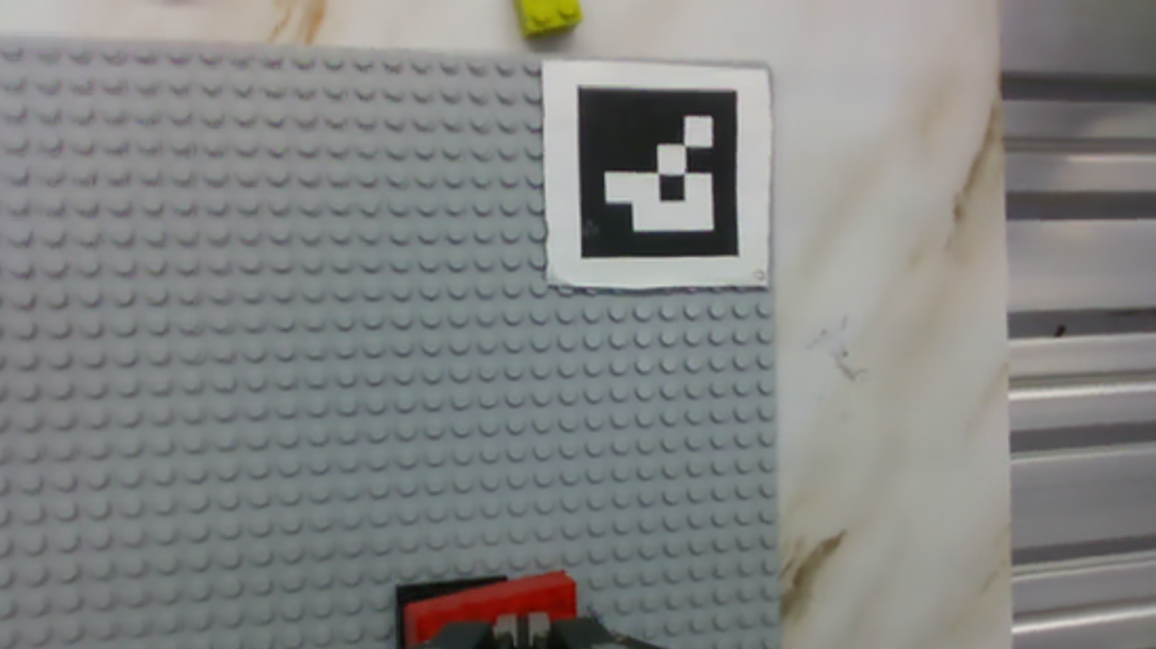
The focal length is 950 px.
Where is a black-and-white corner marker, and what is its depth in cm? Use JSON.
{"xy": [660, 133], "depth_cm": 28.4}
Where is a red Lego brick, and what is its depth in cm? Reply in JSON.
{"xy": [523, 597], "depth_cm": 26.3}
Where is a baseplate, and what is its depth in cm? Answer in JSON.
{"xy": [247, 401], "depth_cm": 26.0}
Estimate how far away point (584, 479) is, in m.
0.283
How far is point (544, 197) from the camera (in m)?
0.278
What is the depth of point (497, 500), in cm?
27.7
